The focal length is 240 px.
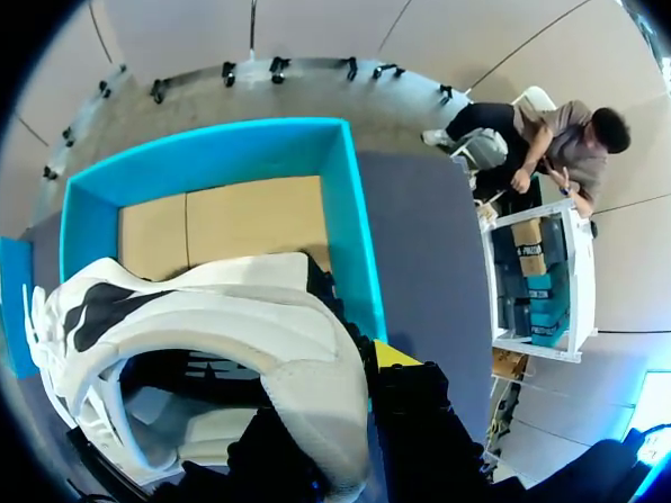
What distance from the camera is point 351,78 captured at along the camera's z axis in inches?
51.07

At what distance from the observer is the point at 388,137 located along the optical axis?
1302 millimetres

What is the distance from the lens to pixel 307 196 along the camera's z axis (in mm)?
345

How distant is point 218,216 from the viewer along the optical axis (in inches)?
12.26

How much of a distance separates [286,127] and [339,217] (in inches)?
4.73

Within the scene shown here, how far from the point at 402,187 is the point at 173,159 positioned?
1.167ft

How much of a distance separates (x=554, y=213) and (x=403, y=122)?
3.537 feet

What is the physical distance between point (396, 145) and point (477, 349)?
1.249 m

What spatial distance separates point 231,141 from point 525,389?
85.94 inches

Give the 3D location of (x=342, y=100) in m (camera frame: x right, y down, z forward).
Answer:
(0.026, -0.938, 1.263)

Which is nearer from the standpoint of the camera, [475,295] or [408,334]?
[408,334]

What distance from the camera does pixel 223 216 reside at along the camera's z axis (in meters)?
0.313

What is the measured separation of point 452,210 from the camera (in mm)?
415

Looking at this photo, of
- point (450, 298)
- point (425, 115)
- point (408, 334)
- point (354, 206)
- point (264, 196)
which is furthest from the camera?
point (425, 115)

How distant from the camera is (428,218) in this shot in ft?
1.308

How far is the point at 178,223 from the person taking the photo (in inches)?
11.61

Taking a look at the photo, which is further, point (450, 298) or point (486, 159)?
point (486, 159)

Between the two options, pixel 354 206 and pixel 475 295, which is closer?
pixel 354 206

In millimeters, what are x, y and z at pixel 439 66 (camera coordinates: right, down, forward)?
(726, -1374, 1227)

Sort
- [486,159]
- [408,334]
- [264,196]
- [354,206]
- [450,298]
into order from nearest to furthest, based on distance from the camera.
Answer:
[354,206], [264,196], [408,334], [450,298], [486,159]

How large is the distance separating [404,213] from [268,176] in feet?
0.753

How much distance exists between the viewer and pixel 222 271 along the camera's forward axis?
11.5 centimetres

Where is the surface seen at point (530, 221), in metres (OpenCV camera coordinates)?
(0.954, -0.156, 0.870)
